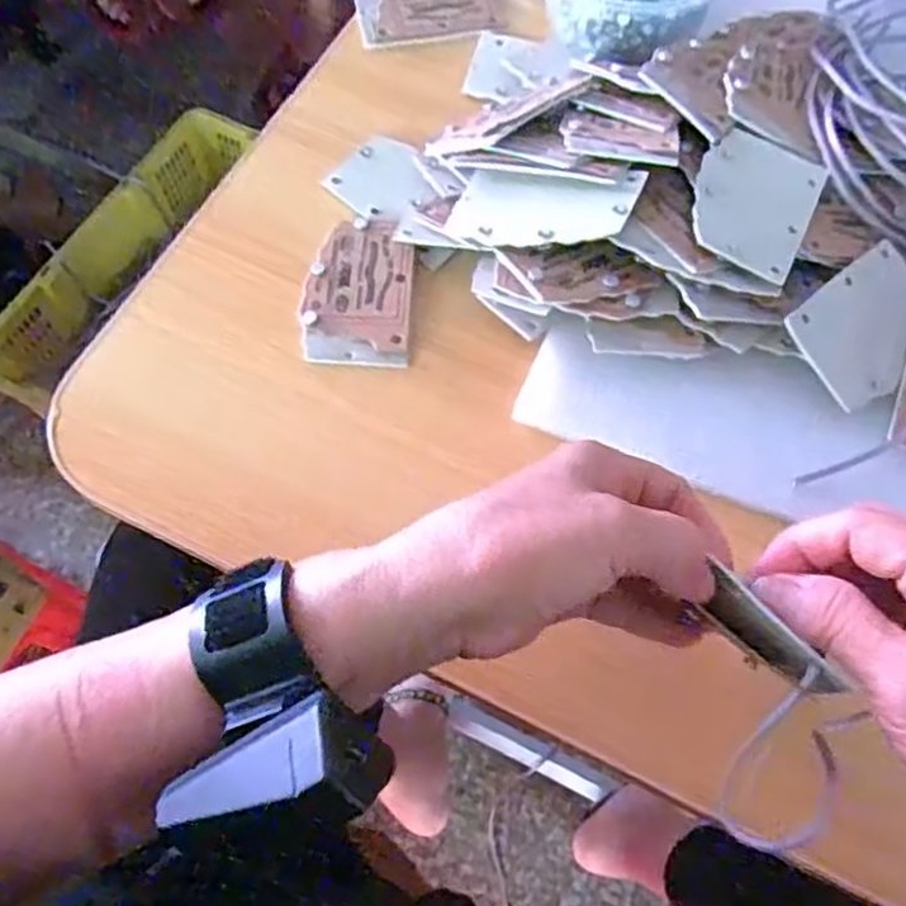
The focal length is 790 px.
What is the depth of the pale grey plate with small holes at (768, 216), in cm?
37.2
